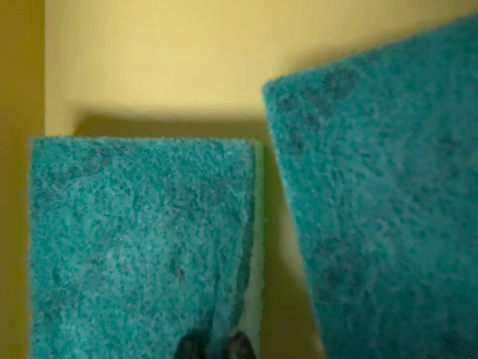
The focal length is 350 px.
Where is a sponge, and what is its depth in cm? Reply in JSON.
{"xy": [146, 211], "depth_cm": 9.5}
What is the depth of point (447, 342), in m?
0.07
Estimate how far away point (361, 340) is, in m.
0.08
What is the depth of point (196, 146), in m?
0.09
